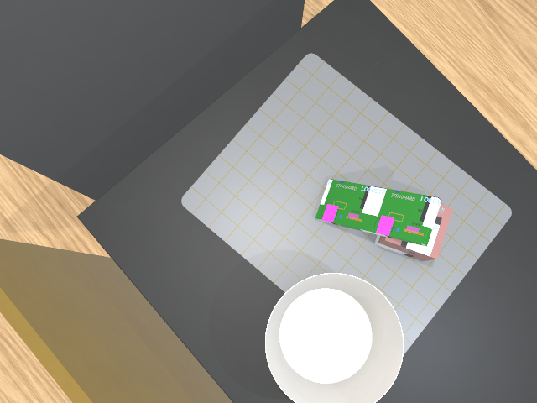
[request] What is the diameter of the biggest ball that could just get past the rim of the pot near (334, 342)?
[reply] 21.8 centimetres.
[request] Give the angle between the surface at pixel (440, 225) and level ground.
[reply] 0 degrees.
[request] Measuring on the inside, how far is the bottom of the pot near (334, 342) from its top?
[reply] 12.8 centimetres.
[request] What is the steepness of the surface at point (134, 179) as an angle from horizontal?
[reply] 0 degrees.
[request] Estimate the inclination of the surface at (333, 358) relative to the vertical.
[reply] 90 degrees.
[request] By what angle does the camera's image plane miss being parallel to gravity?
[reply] 81 degrees.
